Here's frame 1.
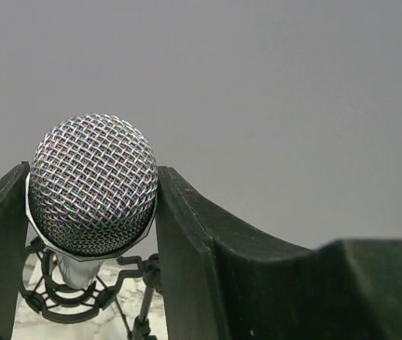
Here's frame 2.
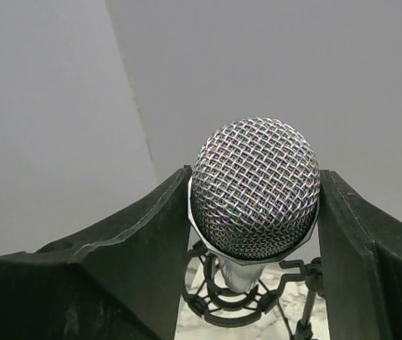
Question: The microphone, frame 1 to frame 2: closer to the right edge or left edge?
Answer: right edge

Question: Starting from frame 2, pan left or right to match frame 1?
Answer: right

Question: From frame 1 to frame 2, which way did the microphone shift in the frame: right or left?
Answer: right

